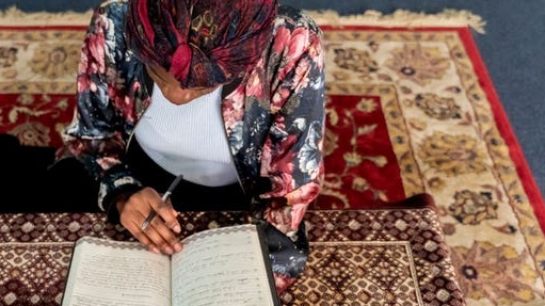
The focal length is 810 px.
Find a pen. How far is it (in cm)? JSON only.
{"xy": [162, 199], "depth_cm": 121.0}
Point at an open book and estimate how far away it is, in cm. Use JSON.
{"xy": [169, 286], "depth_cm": 111.7}
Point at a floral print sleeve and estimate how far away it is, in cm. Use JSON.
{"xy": [282, 138], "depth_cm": 121.8}
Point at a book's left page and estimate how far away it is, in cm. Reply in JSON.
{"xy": [116, 292], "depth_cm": 108.8}
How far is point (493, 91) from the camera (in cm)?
192.4
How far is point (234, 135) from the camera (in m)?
1.236
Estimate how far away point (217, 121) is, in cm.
122.4
